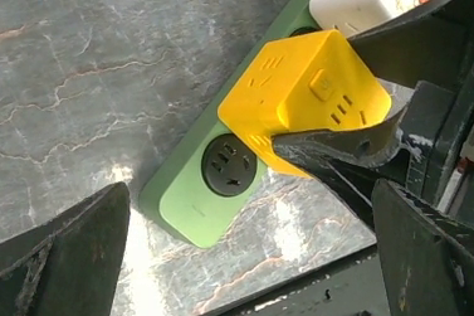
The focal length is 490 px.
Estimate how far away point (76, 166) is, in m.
0.268
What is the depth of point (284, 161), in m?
0.263
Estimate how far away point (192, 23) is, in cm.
30.5
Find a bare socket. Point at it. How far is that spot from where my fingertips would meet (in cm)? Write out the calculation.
Where the fingertips would meet: at (250, 192), depth ≈ 14.9 cm
Bare socket: at (230, 168), depth ≈ 28.5 cm
Forward = object depth - fingertip depth = 28.5 - 14.9 = 13.6 cm
Right of the fingertips ≈ -1.3 cm
Down from the fingertips ≈ 0.3 cm
Total distance = √(forward² + right² + down²) = √(13.6² + (-1.3)² + 0.3²) = 13.7 cm
